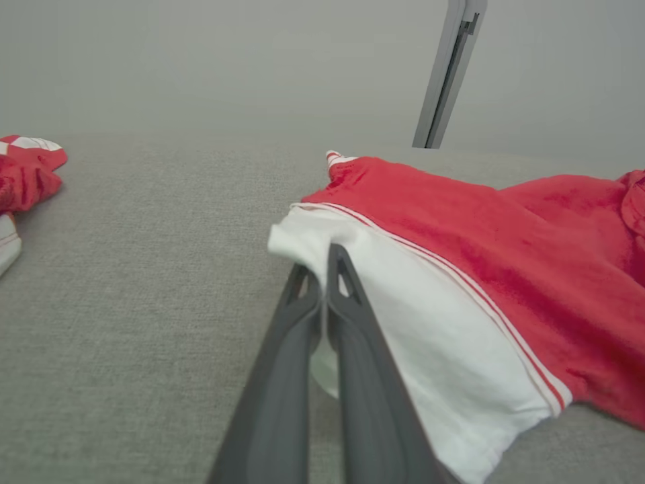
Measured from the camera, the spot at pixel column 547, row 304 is 16 cm away.
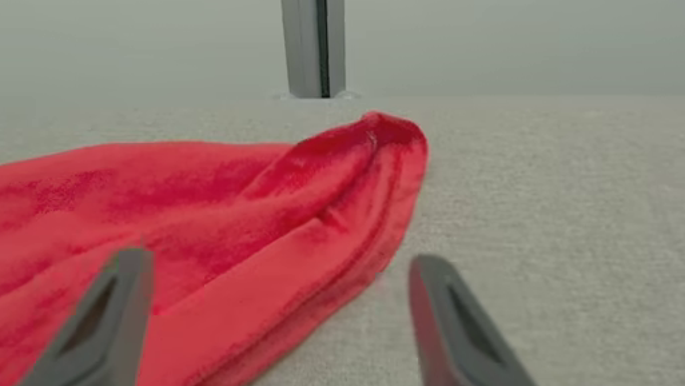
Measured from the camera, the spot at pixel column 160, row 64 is 71 cm away.
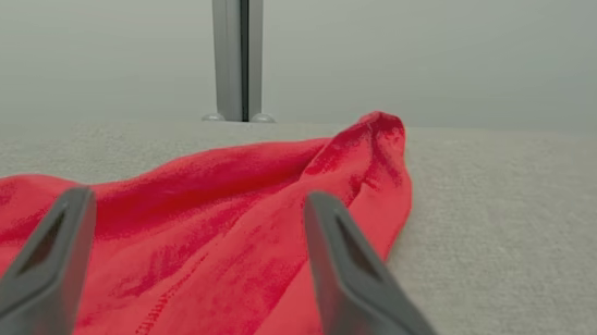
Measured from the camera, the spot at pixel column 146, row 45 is 70 cm away.
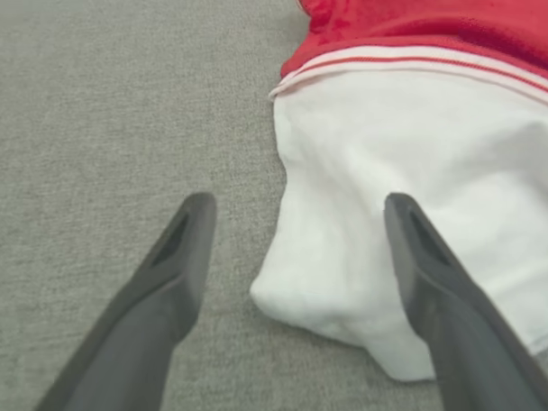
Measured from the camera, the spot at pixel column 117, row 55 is 22 cm away.
